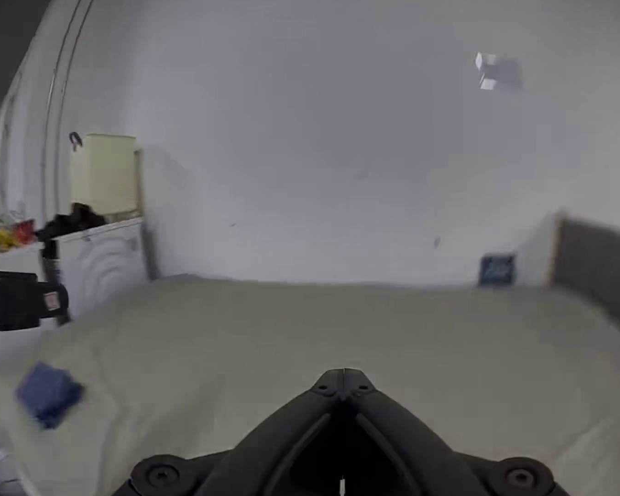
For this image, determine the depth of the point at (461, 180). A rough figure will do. around 98 cm
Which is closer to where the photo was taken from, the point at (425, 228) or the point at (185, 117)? the point at (425, 228)
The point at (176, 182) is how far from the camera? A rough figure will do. around 134 cm
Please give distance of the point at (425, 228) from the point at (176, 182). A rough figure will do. around 132 cm
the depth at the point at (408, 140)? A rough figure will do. around 102 cm
